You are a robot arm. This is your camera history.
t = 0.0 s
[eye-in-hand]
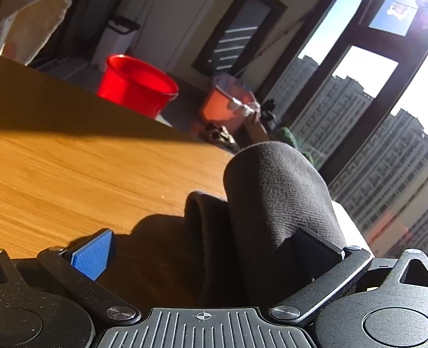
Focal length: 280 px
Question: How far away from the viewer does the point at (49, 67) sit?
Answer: 1.412 metres

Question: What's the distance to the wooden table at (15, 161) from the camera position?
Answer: 0.149 metres

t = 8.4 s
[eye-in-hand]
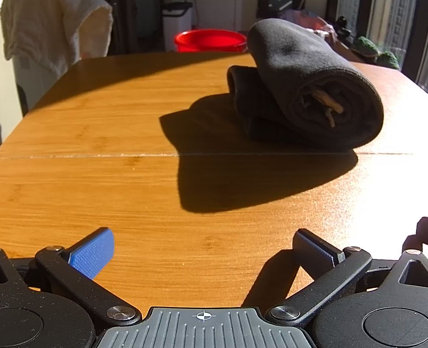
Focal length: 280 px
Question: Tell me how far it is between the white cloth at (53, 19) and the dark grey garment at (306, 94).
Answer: 0.391 metres

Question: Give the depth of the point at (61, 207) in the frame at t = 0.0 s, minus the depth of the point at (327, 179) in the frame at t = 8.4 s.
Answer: -0.049 metres

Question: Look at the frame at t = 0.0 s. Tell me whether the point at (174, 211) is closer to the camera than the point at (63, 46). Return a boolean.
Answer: True

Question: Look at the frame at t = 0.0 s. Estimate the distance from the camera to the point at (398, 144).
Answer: 1.084 metres

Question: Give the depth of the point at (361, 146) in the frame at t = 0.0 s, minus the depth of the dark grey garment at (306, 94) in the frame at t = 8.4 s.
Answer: 1.027 metres

